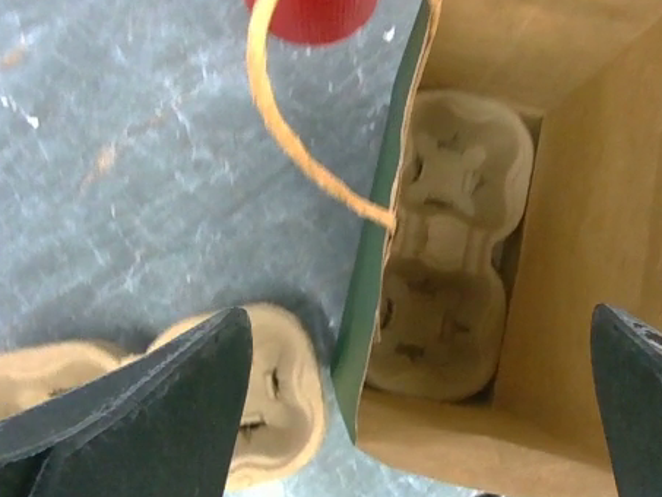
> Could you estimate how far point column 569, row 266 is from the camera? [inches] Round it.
around 13 in
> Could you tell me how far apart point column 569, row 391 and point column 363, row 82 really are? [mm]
around 288 mm
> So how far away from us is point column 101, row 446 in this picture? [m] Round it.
around 0.08 m
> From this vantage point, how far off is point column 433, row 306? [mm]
around 458 mm
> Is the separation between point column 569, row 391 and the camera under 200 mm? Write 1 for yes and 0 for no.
0
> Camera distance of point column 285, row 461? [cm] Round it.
around 39 cm
